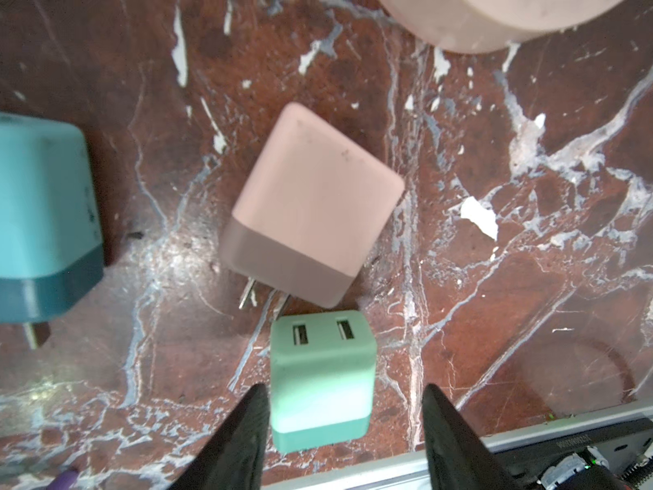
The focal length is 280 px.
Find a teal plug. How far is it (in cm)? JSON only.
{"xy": [322, 346], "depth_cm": 10.0}
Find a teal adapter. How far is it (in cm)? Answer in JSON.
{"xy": [28, 243], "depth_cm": 6.3}
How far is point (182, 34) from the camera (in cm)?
7.6
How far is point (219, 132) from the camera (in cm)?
8.7
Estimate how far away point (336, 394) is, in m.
0.100
